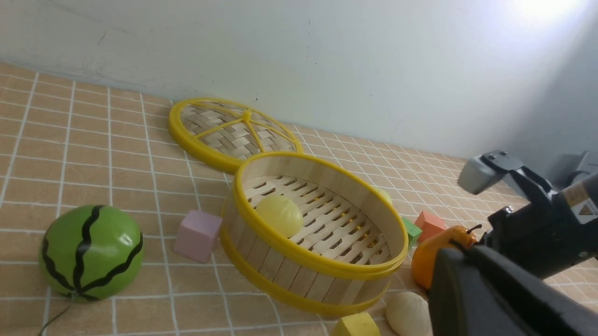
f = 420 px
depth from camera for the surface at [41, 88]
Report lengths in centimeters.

60.3 centimeters

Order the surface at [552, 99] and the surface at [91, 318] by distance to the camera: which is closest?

the surface at [91, 318]

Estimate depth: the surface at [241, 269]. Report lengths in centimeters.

44.3 centimeters

